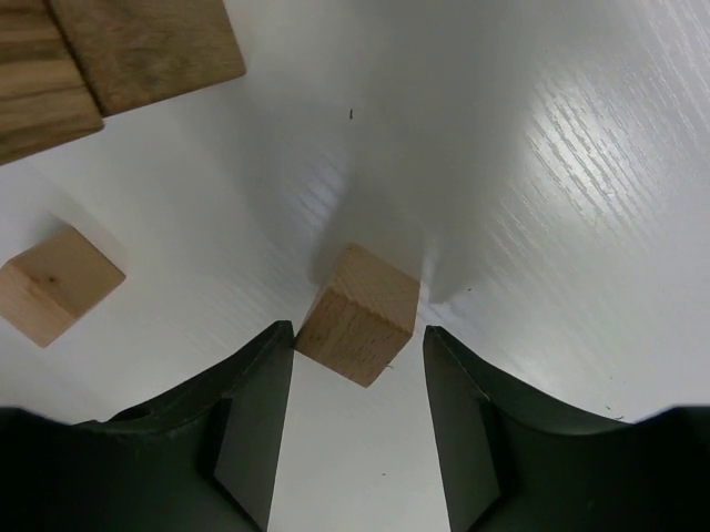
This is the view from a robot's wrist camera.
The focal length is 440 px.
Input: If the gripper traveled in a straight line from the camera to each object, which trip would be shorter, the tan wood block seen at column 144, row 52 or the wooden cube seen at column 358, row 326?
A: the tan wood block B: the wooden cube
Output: A
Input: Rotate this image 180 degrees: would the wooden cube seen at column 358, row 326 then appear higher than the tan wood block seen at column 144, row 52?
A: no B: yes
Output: B
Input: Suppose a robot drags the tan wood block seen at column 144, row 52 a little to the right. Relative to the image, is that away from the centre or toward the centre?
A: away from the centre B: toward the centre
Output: B
